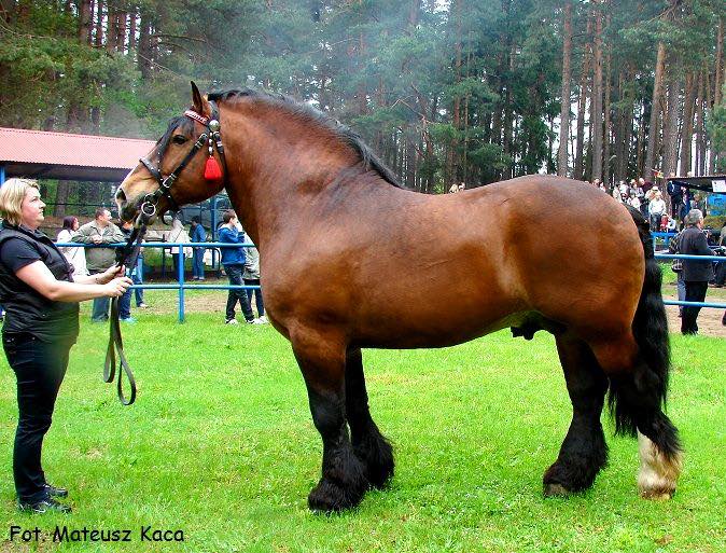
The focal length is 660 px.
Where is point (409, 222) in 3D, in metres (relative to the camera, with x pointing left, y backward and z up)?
(-0.26, -3.66, 0.30)

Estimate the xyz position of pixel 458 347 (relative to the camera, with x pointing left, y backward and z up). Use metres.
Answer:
(-1.29, -8.94, -0.96)

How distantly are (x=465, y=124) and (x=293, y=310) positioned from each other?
29233 millimetres

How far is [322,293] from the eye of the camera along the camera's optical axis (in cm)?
359

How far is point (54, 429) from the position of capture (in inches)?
215

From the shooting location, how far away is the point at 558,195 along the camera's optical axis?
3.63 meters

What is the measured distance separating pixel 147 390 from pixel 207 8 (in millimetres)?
21205

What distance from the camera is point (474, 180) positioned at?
1312 inches

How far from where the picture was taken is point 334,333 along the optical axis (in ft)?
12.0

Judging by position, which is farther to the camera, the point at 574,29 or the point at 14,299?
the point at 574,29

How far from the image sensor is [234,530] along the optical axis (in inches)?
140

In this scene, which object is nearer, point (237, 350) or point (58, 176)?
point (237, 350)

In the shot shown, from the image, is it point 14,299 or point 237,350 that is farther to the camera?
point 237,350

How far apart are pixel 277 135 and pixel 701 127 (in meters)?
41.5

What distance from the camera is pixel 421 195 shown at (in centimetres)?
382

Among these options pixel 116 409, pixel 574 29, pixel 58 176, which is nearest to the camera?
pixel 116 409

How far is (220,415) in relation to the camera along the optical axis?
5.93m

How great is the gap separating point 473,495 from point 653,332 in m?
1.45

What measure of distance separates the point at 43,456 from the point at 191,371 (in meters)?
2.89

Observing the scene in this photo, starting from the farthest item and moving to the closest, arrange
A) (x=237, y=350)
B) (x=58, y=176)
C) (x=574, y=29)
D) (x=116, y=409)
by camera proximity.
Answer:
1. (x=574, y=29)
2. (x=58, y=176)
3. (x=237, y=350)
4. (x=116, y=409)

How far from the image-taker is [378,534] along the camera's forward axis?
353 centimetres

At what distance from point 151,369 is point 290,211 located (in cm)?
457

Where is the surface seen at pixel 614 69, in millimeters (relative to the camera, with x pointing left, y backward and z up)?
(-14576, -38312, 11986)
